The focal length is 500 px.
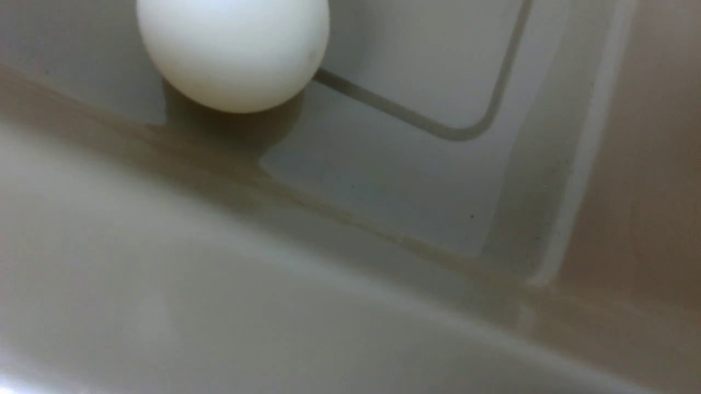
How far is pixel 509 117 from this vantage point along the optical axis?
16.6 cm

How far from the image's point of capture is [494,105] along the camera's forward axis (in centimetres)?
16.4
